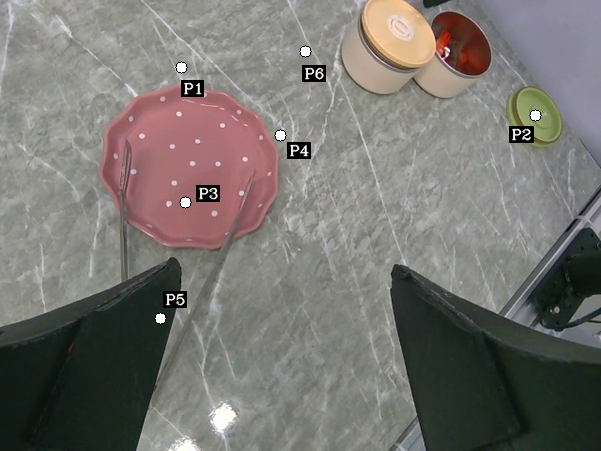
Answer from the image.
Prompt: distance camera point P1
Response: about 46.2 cm

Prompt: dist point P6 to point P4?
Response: about 14.6 cm

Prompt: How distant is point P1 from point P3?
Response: about 18.2 cm

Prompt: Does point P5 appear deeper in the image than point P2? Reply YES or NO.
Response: NO

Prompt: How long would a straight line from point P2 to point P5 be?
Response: about 72.7 cm

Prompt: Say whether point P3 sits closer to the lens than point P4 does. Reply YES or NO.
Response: YES

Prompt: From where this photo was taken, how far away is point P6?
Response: about 52.9 cm

